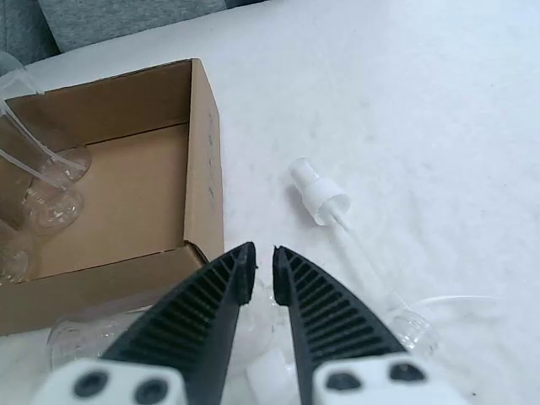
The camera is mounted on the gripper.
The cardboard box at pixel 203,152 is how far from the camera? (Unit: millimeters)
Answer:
249 mm.
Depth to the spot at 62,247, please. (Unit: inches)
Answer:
10.6 in.
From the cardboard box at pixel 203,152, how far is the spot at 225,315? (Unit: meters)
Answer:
0.159 m.
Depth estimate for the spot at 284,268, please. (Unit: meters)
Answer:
0.122 m.
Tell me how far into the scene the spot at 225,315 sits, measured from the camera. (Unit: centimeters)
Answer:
10.8 cm.
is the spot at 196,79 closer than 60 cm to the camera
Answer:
Yes.
